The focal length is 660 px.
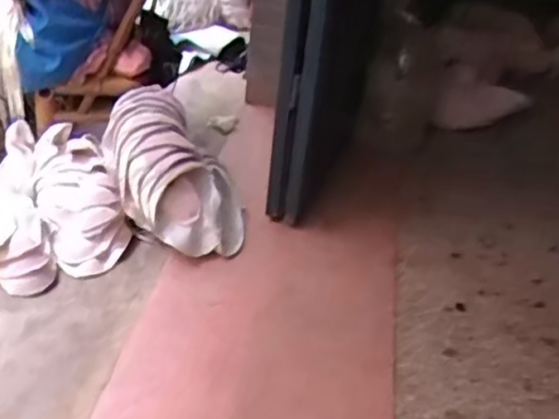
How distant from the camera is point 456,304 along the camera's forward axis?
1450 millimetres

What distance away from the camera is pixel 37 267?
139.8 cm

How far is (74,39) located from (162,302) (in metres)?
0.772

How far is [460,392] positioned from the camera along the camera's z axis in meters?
1.236

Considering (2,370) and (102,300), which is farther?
(102,300)

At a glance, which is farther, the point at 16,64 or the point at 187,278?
the point at 16,64

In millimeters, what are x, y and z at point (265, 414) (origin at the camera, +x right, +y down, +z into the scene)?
(-25, 358, 1146)

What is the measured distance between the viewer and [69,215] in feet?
4.852

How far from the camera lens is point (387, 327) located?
53.71 inches

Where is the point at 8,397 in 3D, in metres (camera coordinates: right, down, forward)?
(-0.489, 0.340, 1.181)

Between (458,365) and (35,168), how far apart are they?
1.068 metres

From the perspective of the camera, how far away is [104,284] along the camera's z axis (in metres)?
1.415

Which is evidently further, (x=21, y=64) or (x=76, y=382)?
(x=21, y=64)

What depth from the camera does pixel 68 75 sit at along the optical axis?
1708 mm

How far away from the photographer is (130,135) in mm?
1510

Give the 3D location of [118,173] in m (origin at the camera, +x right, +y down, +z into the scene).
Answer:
(-0.372, -0.083, 1.517)

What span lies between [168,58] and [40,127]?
398 millimetres

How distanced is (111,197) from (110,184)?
37 millimetres

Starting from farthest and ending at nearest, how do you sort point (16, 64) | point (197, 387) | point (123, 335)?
point (16, 64), point (123, 335), point (197, 387)

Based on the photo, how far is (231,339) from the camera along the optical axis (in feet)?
4.230

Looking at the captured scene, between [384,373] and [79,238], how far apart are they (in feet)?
2.417

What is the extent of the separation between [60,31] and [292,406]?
1110 mm

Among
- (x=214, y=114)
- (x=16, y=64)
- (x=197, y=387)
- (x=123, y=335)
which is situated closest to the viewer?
(x=197, y=387)
